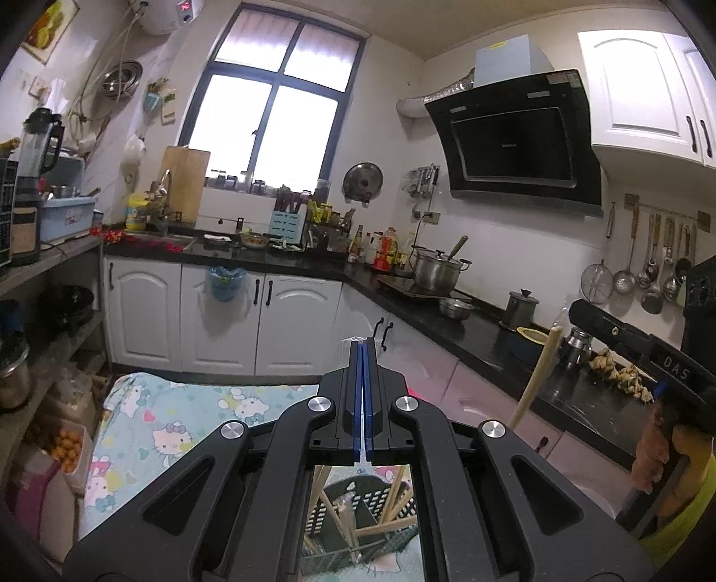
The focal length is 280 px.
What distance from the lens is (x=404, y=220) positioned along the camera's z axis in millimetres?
1943

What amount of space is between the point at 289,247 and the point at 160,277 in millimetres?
846

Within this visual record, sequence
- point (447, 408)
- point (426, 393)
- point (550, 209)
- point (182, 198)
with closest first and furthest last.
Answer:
point (447, 408) → point (426, 393) → point (550, 209) → point (182, 198)

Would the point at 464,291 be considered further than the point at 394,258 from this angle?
No

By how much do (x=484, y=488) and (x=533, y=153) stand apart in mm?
1268

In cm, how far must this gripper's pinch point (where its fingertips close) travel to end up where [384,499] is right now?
31.8

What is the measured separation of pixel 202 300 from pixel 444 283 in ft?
3.71

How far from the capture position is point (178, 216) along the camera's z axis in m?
1.39

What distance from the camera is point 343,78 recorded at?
5.709ft

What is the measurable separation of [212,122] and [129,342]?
1.47 m

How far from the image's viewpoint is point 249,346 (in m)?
1.33

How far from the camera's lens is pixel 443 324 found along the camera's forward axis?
0.91 meters

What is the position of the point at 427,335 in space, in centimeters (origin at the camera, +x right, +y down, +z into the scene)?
(22.1, 15.7, 85.1)

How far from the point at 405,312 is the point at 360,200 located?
1.21 meters

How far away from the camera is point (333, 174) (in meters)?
1.85

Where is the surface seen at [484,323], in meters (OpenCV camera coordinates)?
(0.519, 0.155, 1.041)

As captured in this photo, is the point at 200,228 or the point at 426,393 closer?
the point at 426,393

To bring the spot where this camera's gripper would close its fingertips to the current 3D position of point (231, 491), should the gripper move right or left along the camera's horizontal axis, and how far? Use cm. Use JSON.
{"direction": "left", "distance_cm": 3.0}

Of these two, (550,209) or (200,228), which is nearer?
(550,209)

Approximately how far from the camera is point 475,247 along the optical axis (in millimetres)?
1398

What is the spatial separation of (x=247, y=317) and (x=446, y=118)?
4.722ft

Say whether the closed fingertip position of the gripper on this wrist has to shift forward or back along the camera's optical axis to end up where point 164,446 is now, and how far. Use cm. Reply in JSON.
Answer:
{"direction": "forward", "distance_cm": 21.2}

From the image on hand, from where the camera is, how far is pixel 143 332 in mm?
1038

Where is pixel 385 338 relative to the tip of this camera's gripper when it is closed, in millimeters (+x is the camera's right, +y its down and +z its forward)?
(115, 177, 965)

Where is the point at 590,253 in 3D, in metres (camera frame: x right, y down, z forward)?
(0.947, -0.130, 0.823)

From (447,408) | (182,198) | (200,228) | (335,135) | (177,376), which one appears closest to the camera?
(447,408)

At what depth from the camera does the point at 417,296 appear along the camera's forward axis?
107.5cm
